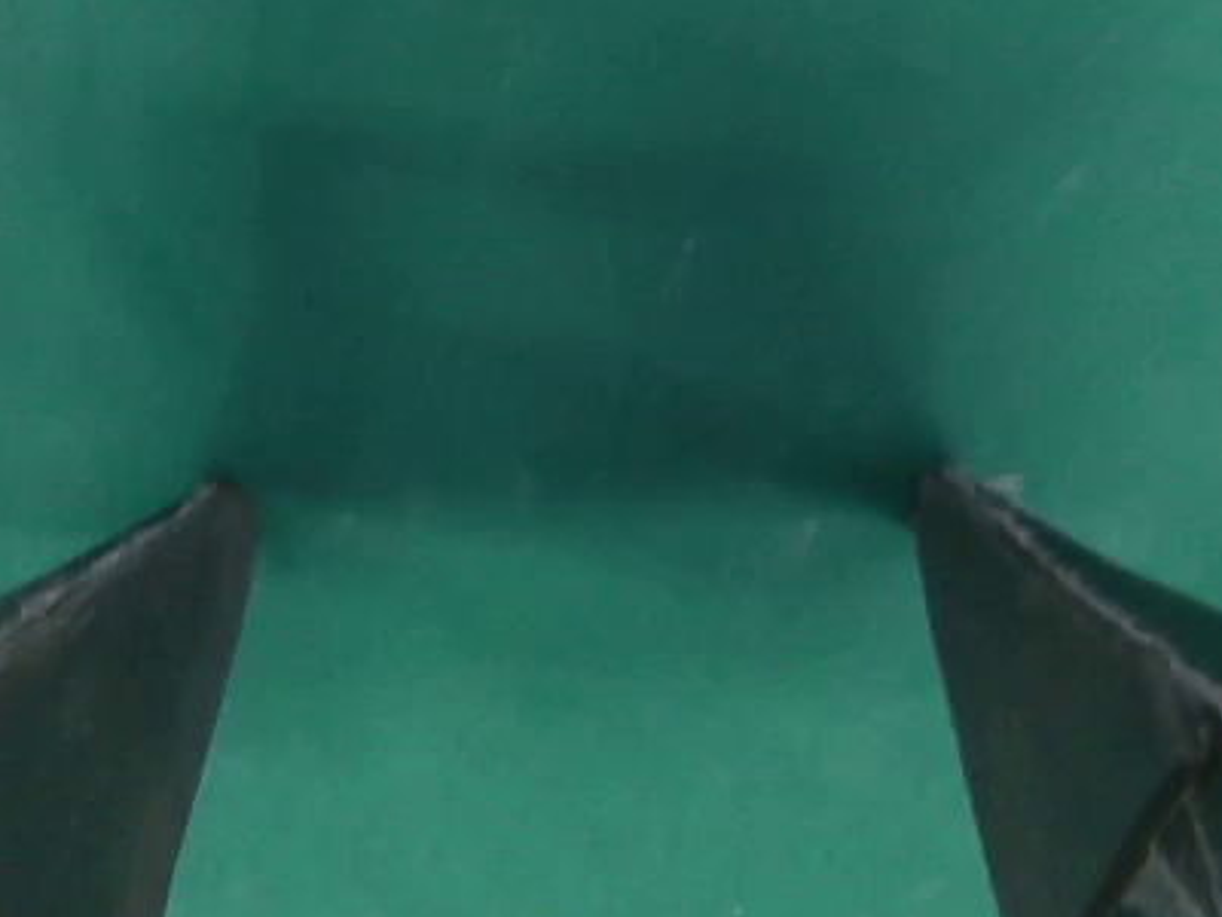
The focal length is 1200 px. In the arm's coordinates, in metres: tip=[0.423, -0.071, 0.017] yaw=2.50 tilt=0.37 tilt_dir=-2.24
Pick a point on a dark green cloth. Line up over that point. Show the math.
Dark green cloth: at (548, 65)
Where the gripper would land: (586, 493)
Offset right in the image ≈ -0.003 m
Offset up in the image ≈ 0.055 m
Image right, in the arm's axes = (cos(yaw), sin(yaw)) = (cos(2.50), sin(2.50)) = (-0.801, 0.598)
Image up, in the arm's axes = (-sin(yaw), cos(yaw)) = (-0.598, -0.801)
Move = offset right × image right + offset up × image up = -0.003 × (-0.801, 0.598) + 0.055 × (-0.598, -0.801) = (-0.030, -0.046) m
New position = tip + move = (0.423, -0.071) + (-0.030, -0.046) = (0.393, -0.117) m
Length of the move = √((-0.030)² + (-0.046)²) = 0.055 m
Already lined up (within 0.02 m)? 0.055 ≥ 0.02, so no
